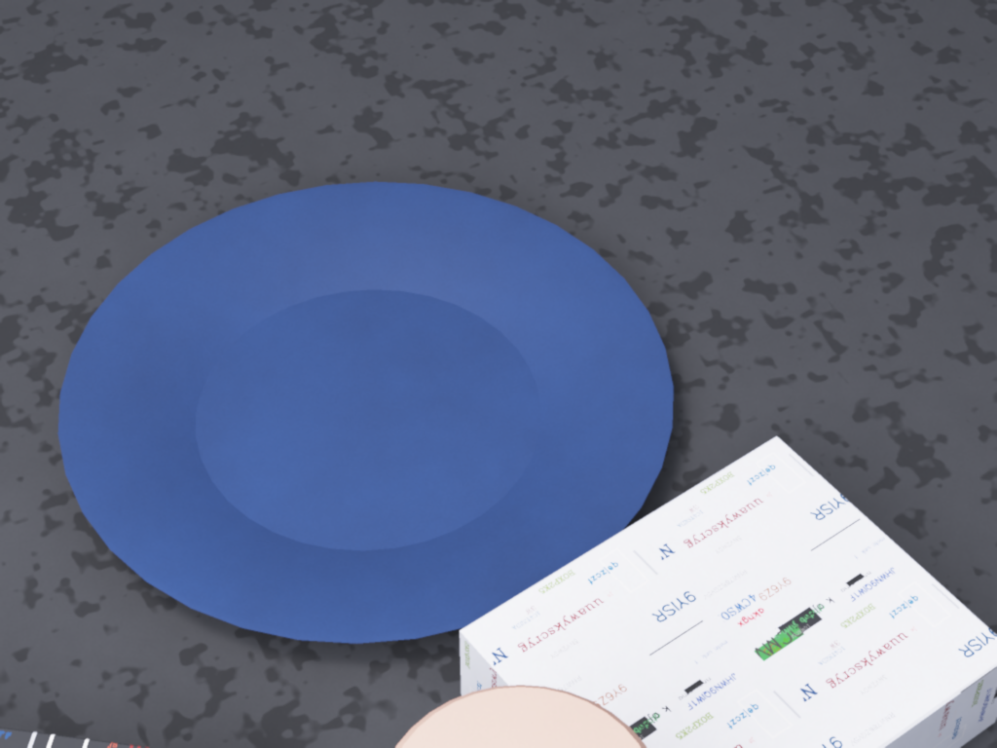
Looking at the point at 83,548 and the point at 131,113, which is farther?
the point at 131,113

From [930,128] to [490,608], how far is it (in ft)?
0.960

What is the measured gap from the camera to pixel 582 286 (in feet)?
2.428

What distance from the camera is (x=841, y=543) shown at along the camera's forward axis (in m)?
0.633

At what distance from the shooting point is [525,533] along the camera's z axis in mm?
670

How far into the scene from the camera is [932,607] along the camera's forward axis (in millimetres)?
618

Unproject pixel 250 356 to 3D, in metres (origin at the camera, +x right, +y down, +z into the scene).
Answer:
(-0.086, -0.006, 0.731)

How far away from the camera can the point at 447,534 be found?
0.678 m

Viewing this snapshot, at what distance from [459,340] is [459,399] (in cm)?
2.8

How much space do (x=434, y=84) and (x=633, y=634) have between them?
299mm

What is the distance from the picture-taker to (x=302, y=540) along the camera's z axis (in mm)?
677

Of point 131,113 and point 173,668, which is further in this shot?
point 131,113

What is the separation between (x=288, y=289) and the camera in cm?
74.9

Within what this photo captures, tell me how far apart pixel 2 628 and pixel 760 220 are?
0.311m

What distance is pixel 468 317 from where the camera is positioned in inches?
29.25

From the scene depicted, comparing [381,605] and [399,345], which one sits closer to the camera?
[381,605]

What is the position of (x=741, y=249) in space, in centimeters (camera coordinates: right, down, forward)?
(8.9, -4.5, 77.1)

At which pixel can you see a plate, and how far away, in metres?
(364, 411), 0.714 metres
